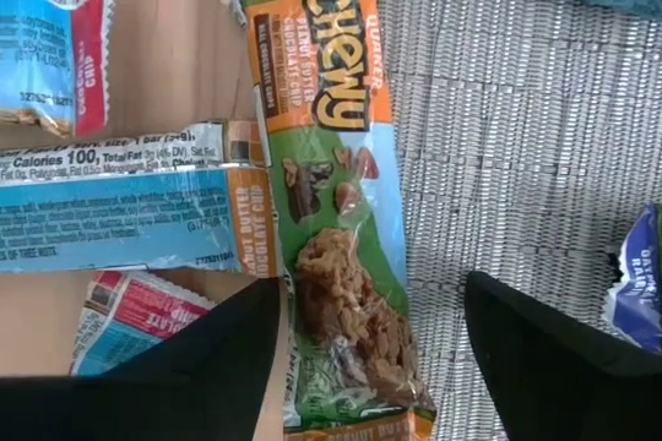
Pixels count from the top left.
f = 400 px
The distance separating the orange-and-green granola bar at (346, 245) from the fingertips is 1 in.
